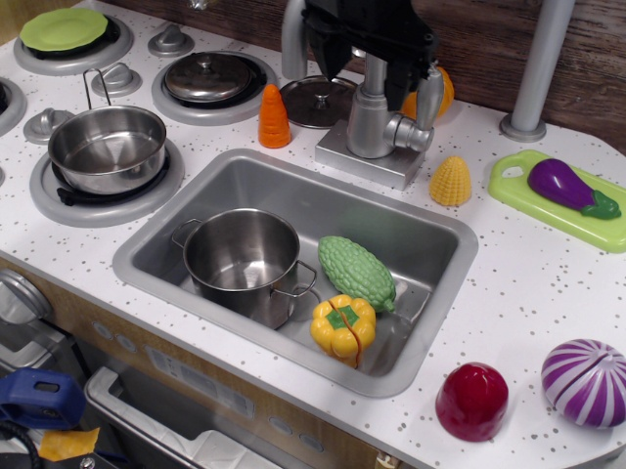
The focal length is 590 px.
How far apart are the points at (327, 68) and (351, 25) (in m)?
0.06
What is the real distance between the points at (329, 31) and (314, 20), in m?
0.01
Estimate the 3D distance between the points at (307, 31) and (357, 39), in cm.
3.6
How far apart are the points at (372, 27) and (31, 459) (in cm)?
28.8
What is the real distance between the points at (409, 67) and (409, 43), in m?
0.02
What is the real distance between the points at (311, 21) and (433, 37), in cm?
8.5
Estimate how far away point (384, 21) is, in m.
0.36
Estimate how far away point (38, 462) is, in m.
0.26
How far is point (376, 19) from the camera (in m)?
0.35
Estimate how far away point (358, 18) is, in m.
0.35
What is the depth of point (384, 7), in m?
0.35
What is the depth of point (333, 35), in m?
0.40
